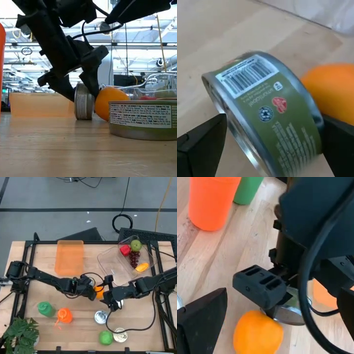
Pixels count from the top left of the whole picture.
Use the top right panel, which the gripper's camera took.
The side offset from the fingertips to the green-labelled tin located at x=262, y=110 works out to 6 millimetres left.
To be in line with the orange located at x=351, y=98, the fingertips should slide 55 millimetres right.
